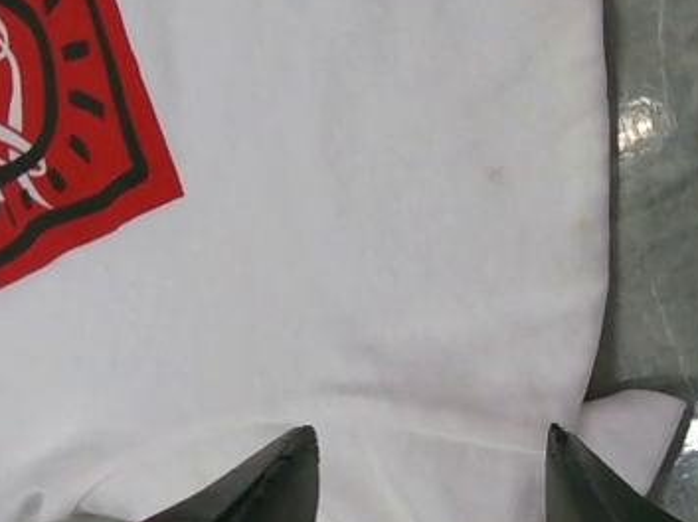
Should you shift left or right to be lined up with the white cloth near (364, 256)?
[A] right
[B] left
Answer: B
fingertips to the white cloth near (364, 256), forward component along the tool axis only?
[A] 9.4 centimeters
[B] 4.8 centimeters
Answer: A
